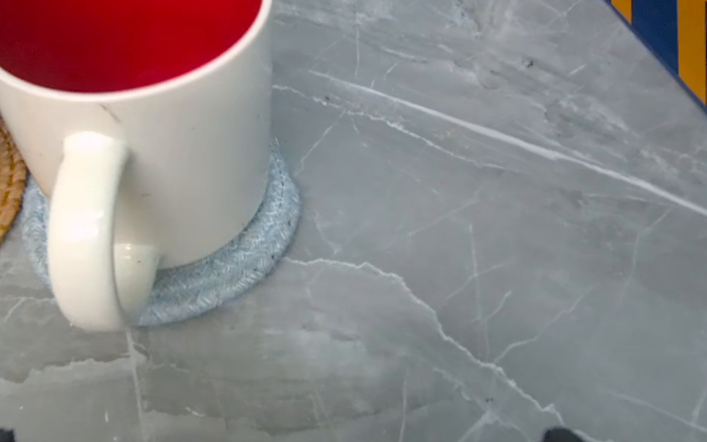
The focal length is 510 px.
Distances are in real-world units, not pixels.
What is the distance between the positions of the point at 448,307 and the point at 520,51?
0.520 feet

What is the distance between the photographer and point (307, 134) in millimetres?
232

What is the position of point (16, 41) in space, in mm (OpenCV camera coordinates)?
(-102, -51, 137)

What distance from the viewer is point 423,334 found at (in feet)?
0.618

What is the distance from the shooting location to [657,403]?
0.190 metres

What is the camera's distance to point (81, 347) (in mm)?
165

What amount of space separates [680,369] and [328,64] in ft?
0.609

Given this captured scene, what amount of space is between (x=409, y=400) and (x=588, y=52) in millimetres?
216

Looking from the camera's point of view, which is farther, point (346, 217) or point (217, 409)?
point (346, 217)

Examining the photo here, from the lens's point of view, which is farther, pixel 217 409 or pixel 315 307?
pixel 315 307

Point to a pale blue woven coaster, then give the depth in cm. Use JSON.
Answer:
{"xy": [243, 260], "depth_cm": 18.3}

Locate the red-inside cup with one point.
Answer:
(126,78)

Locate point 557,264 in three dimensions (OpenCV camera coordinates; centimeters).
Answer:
(7.7, 1.4, 21.3)

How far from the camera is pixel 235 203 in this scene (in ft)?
0.541

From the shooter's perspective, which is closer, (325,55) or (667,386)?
(667,386)

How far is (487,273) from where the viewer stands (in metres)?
0.206

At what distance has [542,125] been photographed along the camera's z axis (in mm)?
256

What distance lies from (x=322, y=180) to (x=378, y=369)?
0.250ft

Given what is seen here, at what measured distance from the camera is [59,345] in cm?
16.4
